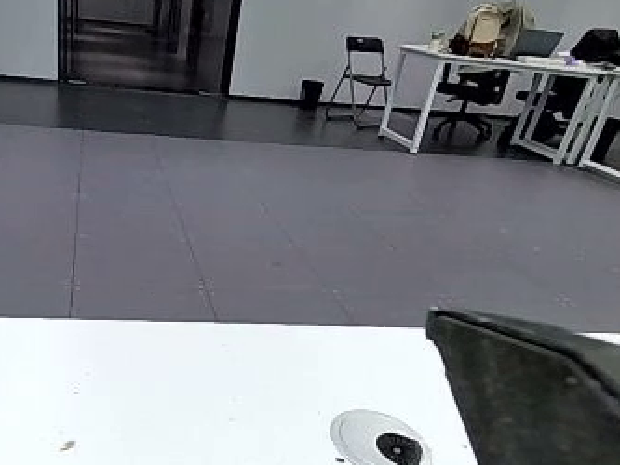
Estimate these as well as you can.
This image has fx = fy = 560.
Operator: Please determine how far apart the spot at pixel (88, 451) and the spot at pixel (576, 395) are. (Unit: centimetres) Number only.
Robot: 29.1
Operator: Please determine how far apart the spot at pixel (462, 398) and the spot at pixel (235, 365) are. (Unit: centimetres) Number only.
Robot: 33.2
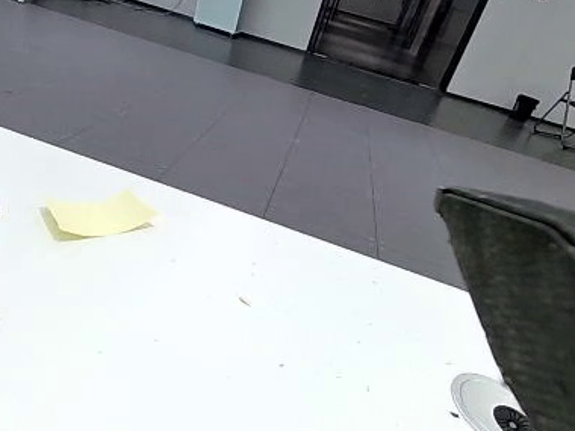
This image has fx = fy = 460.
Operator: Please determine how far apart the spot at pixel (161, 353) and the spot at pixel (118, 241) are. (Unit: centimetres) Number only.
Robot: 11.9
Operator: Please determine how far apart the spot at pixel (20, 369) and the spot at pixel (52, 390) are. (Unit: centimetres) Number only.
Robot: 2.2
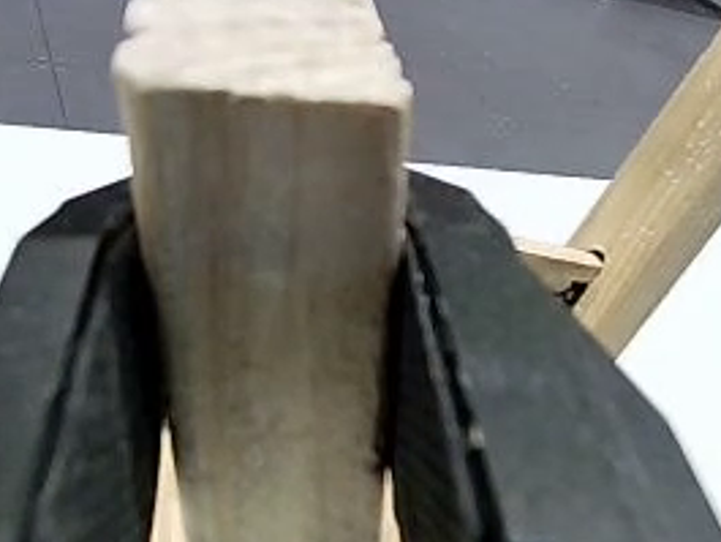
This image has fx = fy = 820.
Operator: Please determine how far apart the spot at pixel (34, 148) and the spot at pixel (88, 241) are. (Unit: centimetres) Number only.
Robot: 42.3
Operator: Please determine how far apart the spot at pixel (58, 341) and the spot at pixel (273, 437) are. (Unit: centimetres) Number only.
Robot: 2.7
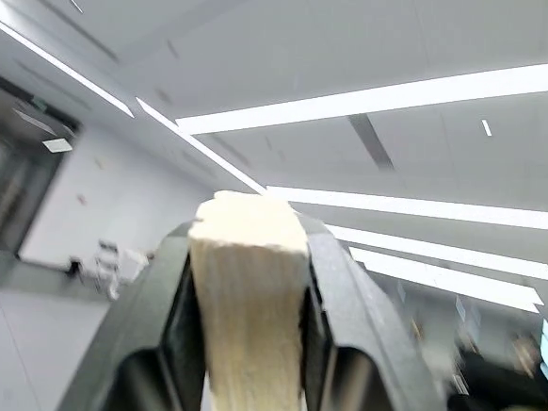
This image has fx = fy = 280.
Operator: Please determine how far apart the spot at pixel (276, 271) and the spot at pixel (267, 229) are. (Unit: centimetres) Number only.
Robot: 1.0
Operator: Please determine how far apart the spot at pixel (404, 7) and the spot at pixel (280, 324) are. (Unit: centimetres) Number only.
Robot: 188.6
